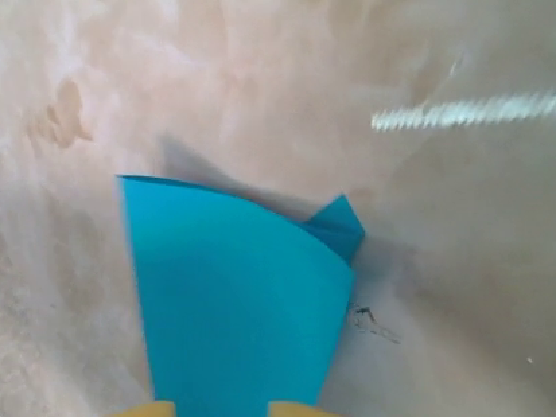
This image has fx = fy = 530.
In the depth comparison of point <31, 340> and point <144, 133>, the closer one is point <144, 133>.
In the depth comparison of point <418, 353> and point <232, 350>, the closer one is point <418, 353>.
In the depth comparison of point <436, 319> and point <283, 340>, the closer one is point <436, 319>.
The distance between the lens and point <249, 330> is 15.5 centimeters.
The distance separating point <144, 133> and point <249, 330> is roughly 7.5 centimeters.
